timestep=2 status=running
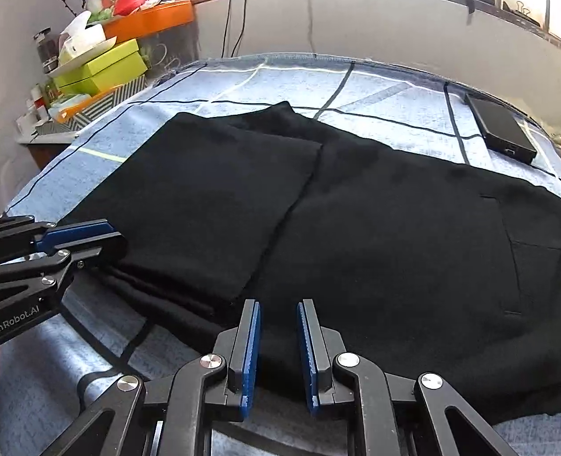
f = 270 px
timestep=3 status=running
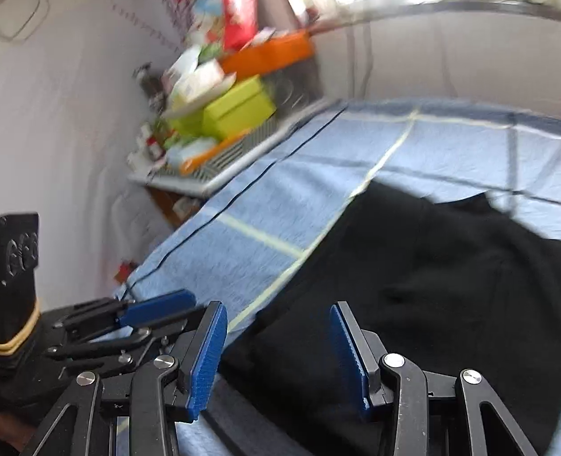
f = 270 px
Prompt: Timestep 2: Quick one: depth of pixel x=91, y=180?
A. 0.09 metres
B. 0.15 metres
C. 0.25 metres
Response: C.

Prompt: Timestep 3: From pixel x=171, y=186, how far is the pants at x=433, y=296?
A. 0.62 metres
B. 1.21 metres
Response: A.

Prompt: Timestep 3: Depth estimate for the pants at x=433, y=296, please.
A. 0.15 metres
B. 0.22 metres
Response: A.

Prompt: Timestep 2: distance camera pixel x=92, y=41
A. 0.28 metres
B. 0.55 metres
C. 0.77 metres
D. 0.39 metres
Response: D.

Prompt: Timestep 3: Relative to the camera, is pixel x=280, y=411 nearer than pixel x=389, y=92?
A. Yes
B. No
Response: A.

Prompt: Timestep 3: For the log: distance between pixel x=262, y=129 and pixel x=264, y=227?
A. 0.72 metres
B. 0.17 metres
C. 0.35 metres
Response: C.

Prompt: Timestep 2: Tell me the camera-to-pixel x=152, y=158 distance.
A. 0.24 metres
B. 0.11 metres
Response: A.

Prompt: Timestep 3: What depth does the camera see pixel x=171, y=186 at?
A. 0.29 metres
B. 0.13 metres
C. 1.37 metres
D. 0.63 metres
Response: D.

